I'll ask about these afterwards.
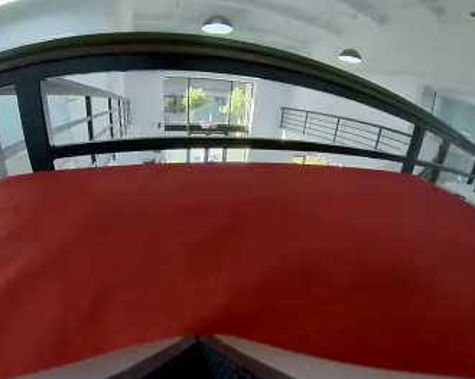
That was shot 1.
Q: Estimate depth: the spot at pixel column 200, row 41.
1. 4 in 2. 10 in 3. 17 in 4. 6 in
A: 3
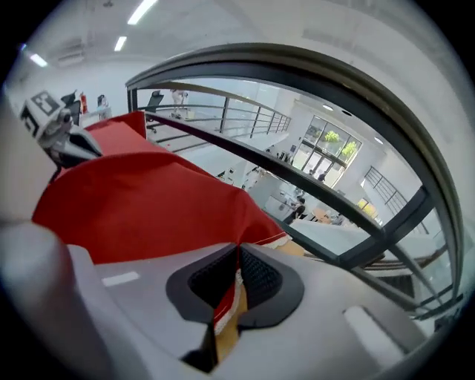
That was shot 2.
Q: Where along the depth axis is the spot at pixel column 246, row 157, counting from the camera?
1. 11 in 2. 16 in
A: 1
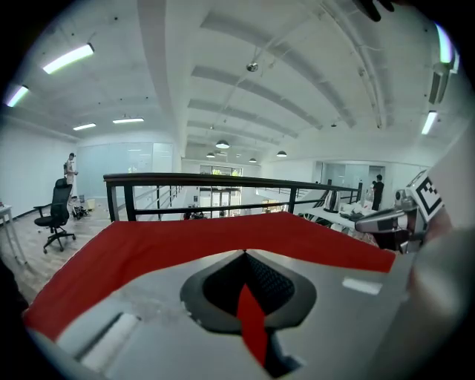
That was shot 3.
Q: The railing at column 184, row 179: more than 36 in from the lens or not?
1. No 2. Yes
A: 1
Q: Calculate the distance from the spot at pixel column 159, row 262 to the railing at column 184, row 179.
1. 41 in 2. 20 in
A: 2
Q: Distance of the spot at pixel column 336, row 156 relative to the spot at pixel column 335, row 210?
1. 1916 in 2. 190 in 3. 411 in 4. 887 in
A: 2
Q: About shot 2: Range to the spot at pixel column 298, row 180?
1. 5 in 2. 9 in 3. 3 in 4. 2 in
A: 2
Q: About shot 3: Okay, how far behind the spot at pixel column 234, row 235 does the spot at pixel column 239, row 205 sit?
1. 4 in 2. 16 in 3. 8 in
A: 2
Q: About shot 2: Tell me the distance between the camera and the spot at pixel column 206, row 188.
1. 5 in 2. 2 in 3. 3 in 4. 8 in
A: 4
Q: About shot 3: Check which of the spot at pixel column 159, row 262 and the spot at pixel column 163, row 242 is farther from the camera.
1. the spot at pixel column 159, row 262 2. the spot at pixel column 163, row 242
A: 2
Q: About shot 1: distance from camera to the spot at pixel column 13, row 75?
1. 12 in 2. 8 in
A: 1
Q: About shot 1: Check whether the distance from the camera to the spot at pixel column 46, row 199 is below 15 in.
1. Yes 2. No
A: 1
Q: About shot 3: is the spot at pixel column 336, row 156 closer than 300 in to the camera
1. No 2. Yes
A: 2
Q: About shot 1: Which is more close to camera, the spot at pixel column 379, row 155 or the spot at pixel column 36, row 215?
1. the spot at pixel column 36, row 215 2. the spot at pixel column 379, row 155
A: 1
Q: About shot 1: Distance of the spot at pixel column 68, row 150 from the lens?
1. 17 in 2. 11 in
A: 1
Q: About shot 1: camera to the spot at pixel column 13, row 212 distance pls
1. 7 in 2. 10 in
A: 1
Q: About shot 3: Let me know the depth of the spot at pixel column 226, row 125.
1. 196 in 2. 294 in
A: 1
